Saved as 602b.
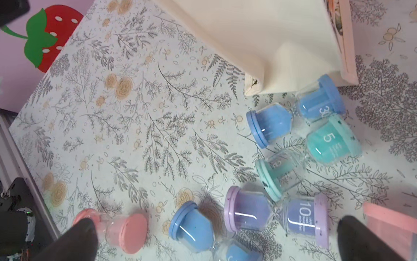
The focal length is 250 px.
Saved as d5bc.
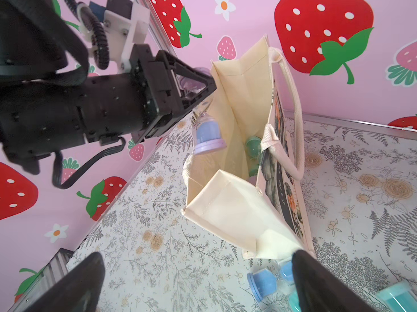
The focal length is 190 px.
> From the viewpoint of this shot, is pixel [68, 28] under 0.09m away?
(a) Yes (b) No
(b)
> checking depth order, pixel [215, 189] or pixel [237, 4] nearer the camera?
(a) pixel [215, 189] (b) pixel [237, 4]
(a)
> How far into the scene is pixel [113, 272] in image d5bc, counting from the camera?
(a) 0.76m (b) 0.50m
(b)
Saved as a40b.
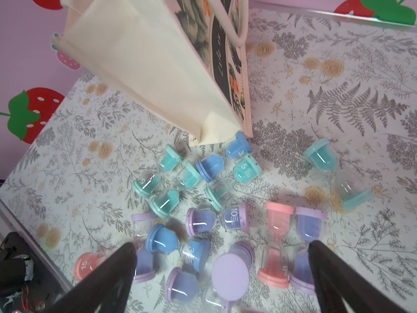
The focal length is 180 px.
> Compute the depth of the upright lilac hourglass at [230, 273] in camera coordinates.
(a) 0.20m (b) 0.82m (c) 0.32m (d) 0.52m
(a)
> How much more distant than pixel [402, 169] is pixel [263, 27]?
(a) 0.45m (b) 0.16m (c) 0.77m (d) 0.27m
(b)
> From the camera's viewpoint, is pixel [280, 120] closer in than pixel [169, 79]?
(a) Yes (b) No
(b)
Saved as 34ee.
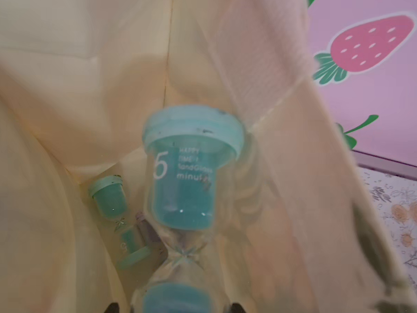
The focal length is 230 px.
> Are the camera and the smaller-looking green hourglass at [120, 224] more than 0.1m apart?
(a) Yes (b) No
(a)
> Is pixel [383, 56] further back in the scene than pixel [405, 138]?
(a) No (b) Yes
(a)
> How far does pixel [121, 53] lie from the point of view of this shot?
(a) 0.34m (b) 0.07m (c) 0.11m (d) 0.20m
(c)
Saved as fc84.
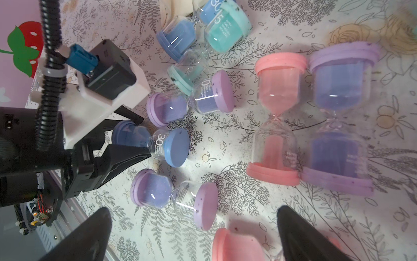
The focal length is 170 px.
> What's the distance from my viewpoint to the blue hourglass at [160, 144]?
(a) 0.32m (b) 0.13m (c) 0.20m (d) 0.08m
(c)
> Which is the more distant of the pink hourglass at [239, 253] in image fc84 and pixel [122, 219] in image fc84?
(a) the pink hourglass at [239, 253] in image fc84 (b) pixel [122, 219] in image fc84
(b)
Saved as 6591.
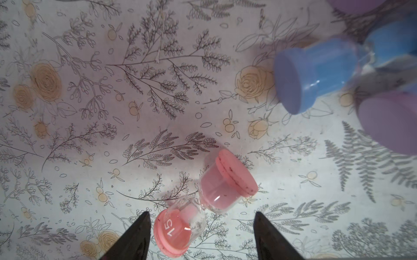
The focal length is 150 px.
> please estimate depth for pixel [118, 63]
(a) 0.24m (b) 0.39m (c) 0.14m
(c)
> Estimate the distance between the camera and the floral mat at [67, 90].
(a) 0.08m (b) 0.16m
(b)
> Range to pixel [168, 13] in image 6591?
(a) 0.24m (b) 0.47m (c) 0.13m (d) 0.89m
(c)
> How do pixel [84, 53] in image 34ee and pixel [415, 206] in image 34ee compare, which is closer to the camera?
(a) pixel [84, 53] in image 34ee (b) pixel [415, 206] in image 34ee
(a)
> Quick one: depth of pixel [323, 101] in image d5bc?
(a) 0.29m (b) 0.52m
(b)
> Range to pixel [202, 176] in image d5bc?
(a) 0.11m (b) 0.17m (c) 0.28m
(c)
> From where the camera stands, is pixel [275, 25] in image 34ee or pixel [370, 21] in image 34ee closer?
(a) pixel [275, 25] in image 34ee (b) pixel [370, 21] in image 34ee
(a)
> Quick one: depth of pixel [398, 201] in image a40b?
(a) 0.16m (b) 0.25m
(b)
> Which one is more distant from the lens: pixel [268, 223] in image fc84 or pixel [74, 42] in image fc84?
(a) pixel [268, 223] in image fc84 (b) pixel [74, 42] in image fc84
(b)
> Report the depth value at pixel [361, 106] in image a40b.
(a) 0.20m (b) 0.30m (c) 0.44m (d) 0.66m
(b)
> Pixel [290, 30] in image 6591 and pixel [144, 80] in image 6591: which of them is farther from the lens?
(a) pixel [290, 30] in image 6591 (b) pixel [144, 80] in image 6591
(b)
